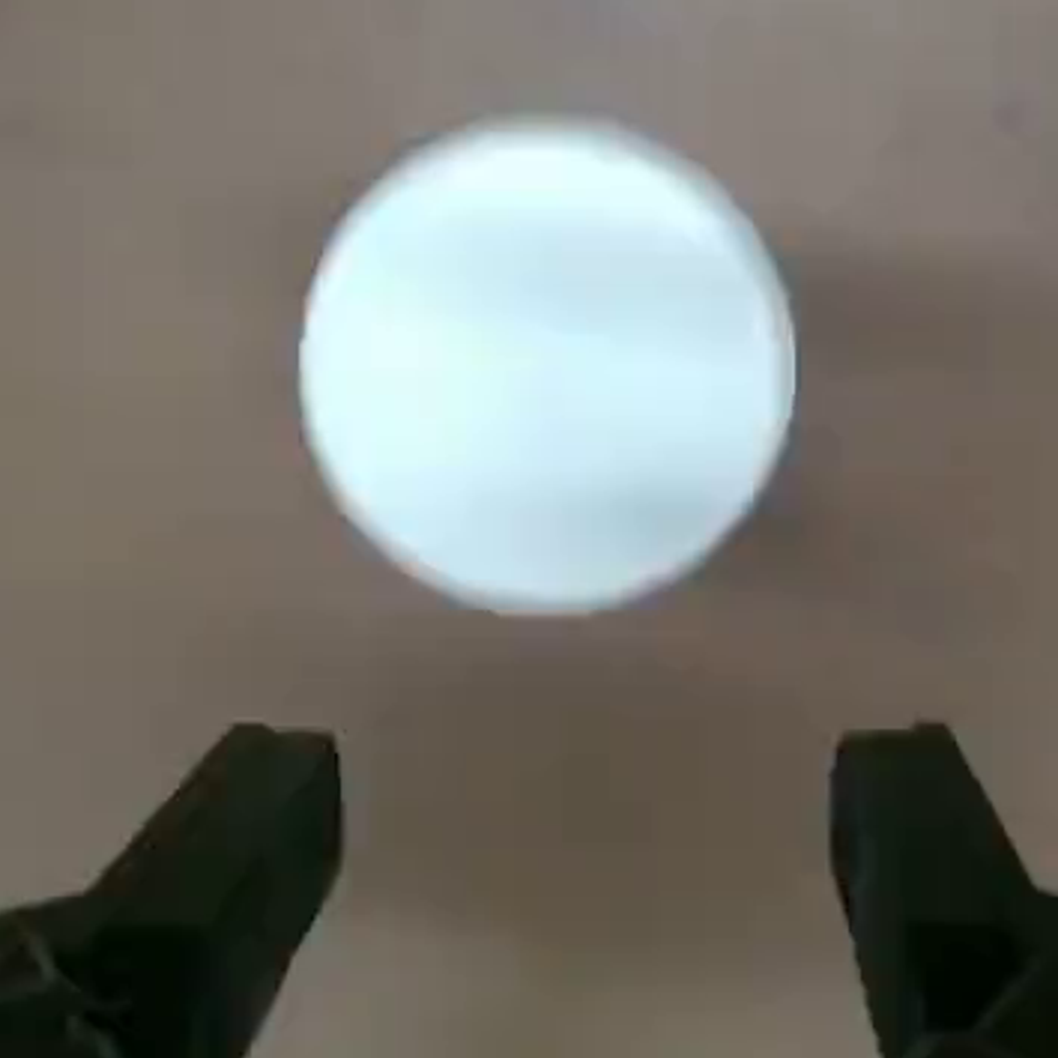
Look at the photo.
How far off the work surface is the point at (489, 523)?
Around 0.025m
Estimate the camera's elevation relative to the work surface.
Around 0.419m
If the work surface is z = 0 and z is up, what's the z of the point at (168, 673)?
Around 0.000m
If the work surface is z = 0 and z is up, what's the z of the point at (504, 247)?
Around 0.023m
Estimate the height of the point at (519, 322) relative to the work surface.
Around 0.023m
